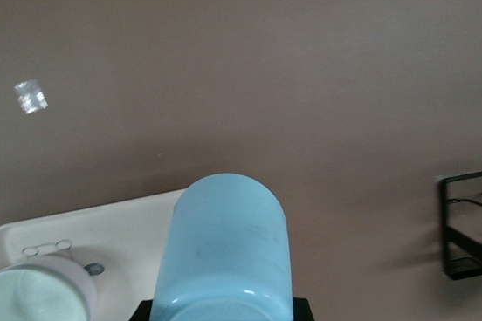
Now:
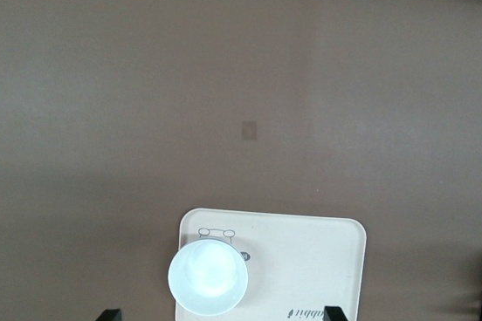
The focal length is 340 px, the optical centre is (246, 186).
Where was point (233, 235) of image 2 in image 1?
[70, 245]
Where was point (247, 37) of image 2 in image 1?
out of view
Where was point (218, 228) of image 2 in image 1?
[47, 241]
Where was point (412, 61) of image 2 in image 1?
out of view
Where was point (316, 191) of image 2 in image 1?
[158, 156]
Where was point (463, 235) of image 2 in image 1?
[393, 158]
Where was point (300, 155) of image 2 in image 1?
[116, 112]
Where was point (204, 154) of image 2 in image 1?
out of view
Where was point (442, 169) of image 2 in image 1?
[335, 70]
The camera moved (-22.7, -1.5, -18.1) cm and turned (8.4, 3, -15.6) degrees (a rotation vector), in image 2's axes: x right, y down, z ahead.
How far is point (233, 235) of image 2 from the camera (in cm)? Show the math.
Match in image 1: (70, 245)
Lens distortion: small
Corrected for the turn = (70, 245) rotated by (-8.4, -3, 15.6) degrees = (25, 244)
Shift in x = 25 - 233 = -208 px
Pixels from centre = 25 - 246 = -221 px
Depth = (focal length * move right - pixels from centre * move ahead) / shift = (340 * (-22.7) - (-221) * (-18.1)) / (-208) = (-7718 - 4000.1) / (-208) = -11718.1 / (-208) = 56.3 cm
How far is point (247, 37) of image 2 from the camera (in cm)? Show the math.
Match in image 1: out of view, so can't triangulate
Estimated depth: about 52.4 cm
